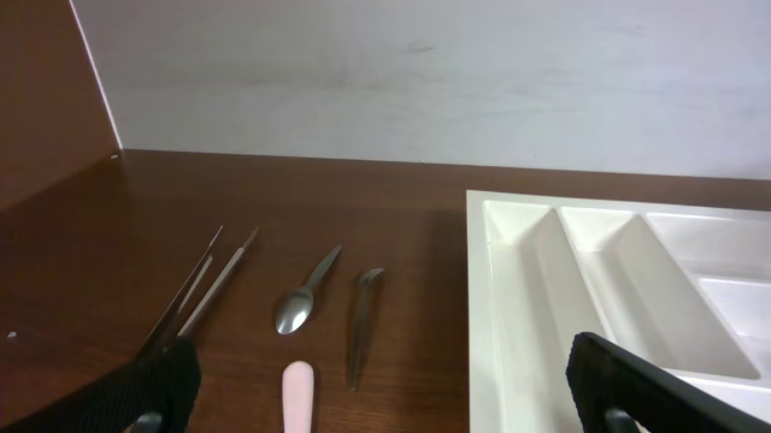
<question>What's the forward offset of the spoon located at 295,307 from the fingertips along the tool axis, in meters? Roughly is fine. Tell me briefly.</question>
<answer>About 0.20 m, forward only.</answer>
<question>Is the spoon located at 295,307 to the gripper's left or to its right? Tell me briefly.</question>
<answer>Left!</answer>
